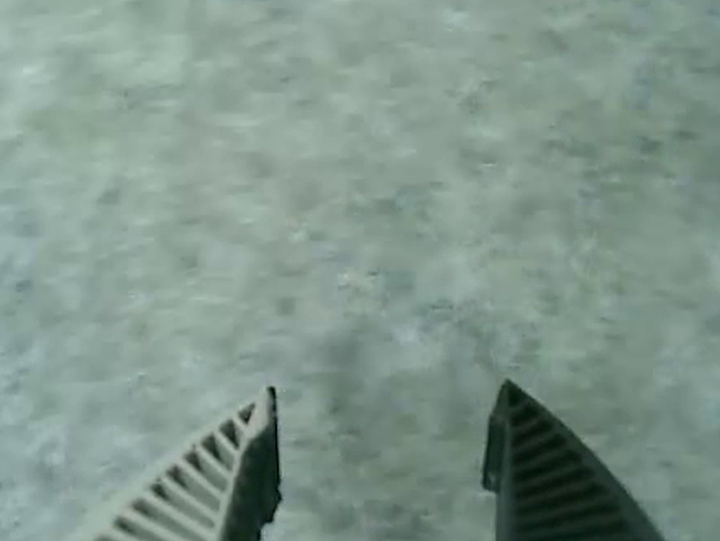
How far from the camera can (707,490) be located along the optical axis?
13.9cm

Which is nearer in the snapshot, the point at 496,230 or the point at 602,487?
the point at 602,487

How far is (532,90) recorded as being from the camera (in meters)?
0.15

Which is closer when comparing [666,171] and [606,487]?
[606,487]

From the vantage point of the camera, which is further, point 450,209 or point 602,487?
point 450,209

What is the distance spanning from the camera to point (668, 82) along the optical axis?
15.3 cm

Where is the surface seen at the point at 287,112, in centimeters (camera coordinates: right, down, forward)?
(-1.5, -3.2, 15.5)

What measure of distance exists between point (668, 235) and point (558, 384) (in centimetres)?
3.7

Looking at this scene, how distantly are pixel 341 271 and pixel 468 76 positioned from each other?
0.05 metres

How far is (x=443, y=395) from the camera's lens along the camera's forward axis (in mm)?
143

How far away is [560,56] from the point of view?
0.508 feet

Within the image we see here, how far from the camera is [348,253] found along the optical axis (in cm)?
14.9

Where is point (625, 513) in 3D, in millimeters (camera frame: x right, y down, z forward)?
(34, 32, 94)

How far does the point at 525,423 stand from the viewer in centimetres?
11.7

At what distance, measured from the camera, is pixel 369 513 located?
0.14m

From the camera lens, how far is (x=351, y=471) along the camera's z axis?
5.57 inches

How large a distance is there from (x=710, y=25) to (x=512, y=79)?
4.1cm

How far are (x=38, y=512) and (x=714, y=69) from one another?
0.16m

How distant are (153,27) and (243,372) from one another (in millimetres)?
74

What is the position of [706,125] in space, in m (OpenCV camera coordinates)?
(0.069, -0.029, 0.151)

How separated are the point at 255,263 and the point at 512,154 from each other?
0.06m
